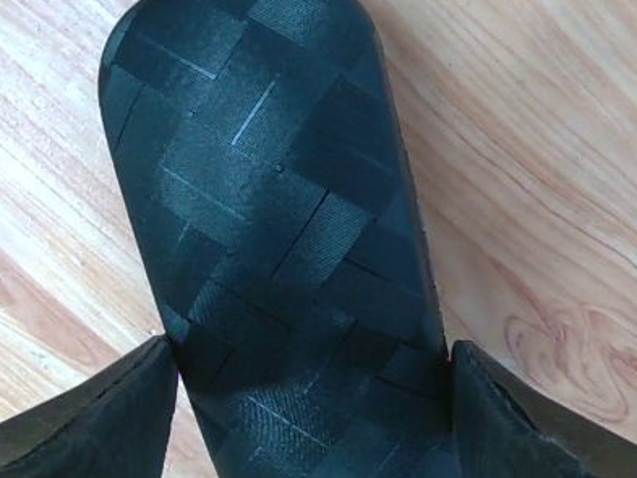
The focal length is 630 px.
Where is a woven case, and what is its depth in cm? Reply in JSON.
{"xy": [274, 213], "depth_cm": 12.2}
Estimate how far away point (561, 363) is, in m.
0.173
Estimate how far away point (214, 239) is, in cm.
12.6
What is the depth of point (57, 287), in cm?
17.2
